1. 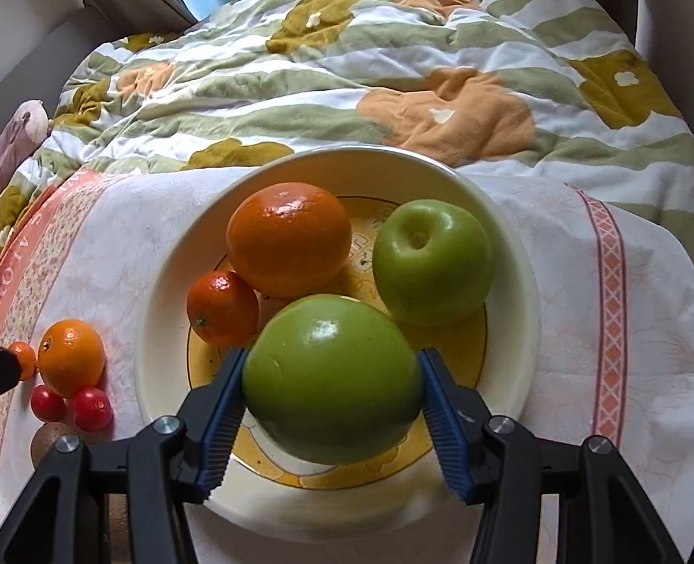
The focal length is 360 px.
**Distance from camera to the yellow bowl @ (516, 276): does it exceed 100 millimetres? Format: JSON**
{"estimate": true}

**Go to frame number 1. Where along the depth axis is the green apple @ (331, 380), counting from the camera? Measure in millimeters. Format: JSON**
{"estimate_mm": 91}

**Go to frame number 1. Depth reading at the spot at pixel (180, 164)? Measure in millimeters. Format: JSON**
{"estimate_mm": 613}

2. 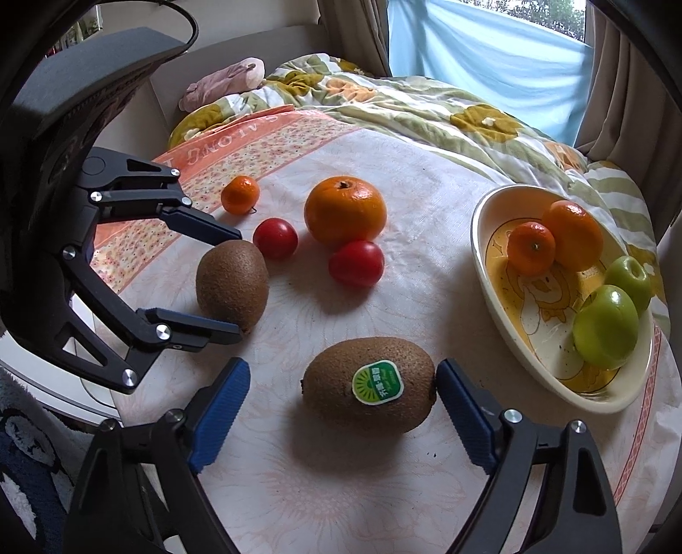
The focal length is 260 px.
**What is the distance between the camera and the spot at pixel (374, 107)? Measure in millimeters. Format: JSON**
{"estimate_mm": 758}

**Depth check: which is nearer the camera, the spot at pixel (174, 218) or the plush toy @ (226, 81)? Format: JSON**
{"estimate": "spot at pixel (174, 218)"}

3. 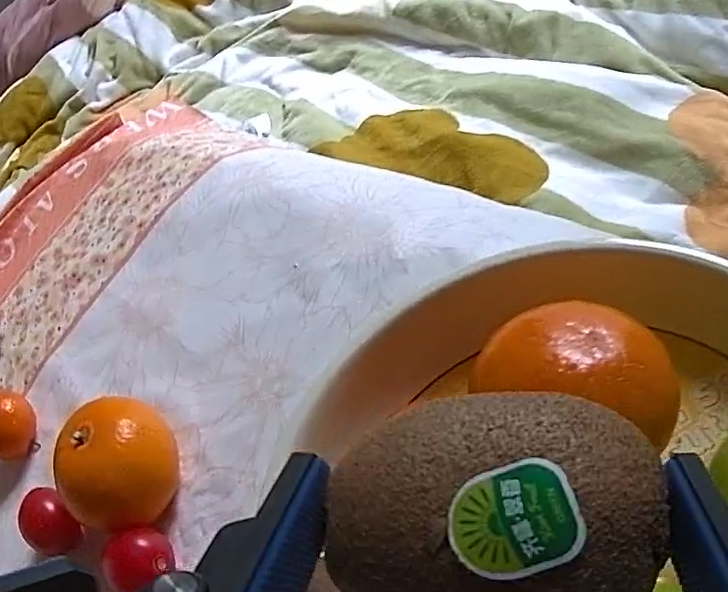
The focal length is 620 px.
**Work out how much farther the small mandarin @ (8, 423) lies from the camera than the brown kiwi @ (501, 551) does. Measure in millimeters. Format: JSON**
{"estimate_mm": 197}

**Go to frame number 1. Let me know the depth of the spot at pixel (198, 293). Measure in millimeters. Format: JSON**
{"estimate_mm": 164}

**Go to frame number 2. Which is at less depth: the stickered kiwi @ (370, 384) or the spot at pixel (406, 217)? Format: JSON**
{"estimate": "stickered kiwi @ (370, 384)"}

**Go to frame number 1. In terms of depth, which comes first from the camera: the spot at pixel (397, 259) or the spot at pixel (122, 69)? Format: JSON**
{"estimate": "spot at pixel (397, 259)"}

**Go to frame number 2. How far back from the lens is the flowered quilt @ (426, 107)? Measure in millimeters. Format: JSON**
{"estimate_mm": 742}

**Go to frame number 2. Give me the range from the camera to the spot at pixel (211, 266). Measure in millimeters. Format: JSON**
{"estimate_mm": 139}

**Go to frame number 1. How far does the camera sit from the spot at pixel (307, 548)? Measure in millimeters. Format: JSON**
{"estimate_mm": 133}

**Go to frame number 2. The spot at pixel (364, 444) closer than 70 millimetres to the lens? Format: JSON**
{"estimate": false}

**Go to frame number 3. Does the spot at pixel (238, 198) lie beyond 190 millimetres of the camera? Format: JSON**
{"estimate": true}

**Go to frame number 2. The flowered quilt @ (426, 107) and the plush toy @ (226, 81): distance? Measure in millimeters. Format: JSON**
{"estimate_mm": 826}

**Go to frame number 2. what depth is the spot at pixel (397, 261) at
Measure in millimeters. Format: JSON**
{"estimate_mm": 183}

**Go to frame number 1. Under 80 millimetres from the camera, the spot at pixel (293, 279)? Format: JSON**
{"estimate": false}

